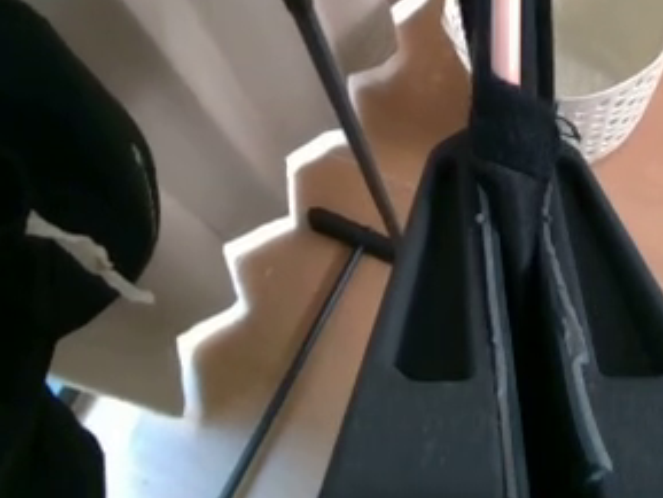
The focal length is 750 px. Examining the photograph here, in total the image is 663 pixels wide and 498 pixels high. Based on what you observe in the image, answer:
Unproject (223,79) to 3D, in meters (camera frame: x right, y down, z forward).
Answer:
(-0.146, -0.237, 1.046)

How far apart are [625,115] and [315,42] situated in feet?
2.246

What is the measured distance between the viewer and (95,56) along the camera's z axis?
0.840 m

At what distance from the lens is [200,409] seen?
1381 millimetres

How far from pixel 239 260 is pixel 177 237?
0.832 feet

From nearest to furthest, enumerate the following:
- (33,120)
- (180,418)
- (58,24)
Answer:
1. (33,120)
2. (58,24)
3. (180,418)

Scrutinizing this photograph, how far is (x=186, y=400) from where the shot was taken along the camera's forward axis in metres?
1.394

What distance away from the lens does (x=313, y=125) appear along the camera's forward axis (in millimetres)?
1297

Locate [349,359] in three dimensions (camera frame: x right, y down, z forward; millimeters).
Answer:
(37, 191, 1337)

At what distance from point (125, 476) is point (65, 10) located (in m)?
0.879

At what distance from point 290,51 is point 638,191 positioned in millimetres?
700

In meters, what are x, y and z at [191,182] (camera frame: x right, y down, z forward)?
(-0.205, -0.103, 1.155)

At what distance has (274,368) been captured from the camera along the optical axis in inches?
53.99

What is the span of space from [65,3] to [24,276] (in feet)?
1.381

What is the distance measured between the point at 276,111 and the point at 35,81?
1.998 feet

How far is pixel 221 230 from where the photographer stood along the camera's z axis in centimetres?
132.3

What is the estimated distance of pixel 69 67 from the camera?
636 millimetres

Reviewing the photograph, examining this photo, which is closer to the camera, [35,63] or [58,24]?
[35,63]

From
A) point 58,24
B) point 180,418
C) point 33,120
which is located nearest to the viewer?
point 33,120

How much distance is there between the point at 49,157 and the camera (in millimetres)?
612

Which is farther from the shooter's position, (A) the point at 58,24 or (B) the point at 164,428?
(B) the point at 164,428

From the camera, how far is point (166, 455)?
1371mm

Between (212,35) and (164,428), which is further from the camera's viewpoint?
(164,428)
